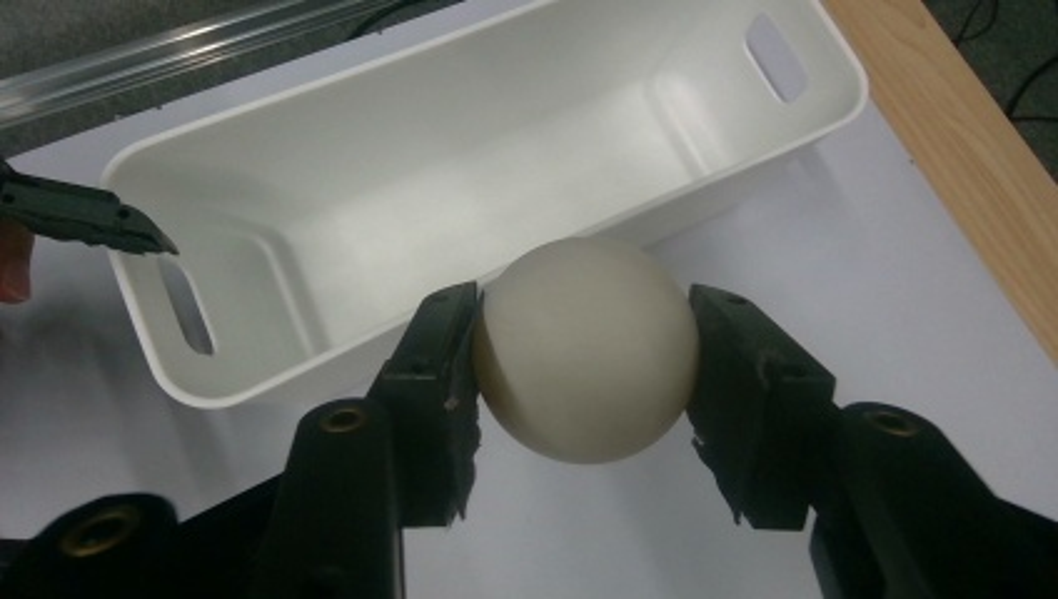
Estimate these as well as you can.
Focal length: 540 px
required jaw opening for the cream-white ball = 3.8 cm
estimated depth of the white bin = 28.1 cm
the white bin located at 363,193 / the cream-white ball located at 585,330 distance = 22.2 cm
